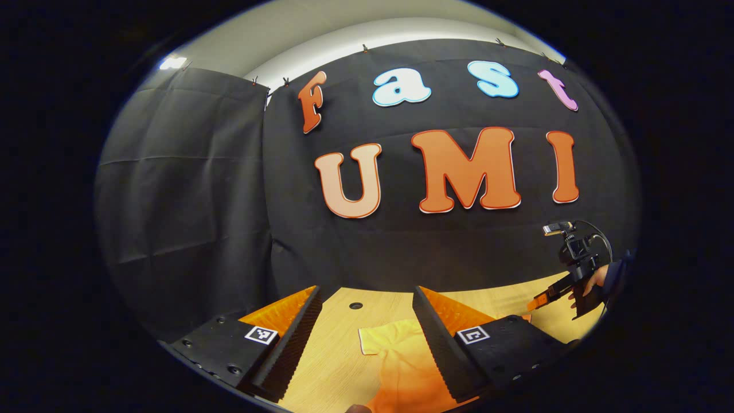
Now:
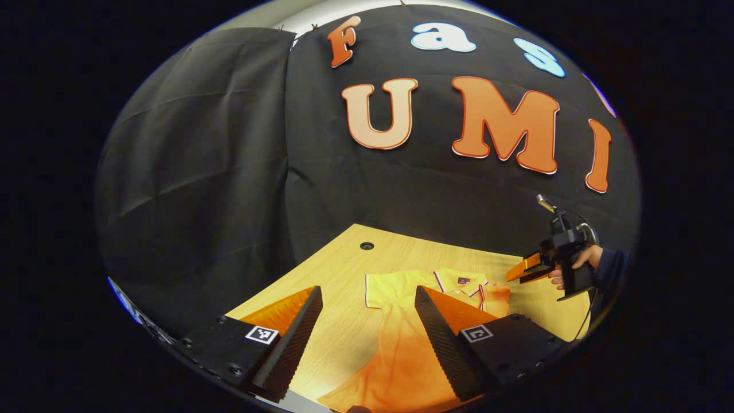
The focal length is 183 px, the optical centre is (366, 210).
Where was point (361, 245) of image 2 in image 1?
[350, 306]
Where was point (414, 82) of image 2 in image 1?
[378, 147]
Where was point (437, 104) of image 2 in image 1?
[401, 166]
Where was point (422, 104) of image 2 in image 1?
[388, 168]
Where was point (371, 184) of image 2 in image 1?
[352, 250]
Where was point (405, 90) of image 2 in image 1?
[370, 156]
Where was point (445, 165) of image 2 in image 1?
[416, 225]
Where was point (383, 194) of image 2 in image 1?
[364, 258]
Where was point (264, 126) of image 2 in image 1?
[247, 197]
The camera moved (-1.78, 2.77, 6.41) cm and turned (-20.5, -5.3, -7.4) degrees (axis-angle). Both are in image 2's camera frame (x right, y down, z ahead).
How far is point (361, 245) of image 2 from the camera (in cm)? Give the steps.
Match in image 1: (350, 306)
Lens distortion: too large to triangulate
Estimated depth ≈ 72.8 cm
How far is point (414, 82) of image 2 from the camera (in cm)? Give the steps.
Match in image 1: (378, 147)
Lens distortion: too large to triangulate
Estimated depth ≈ 47.4 cm
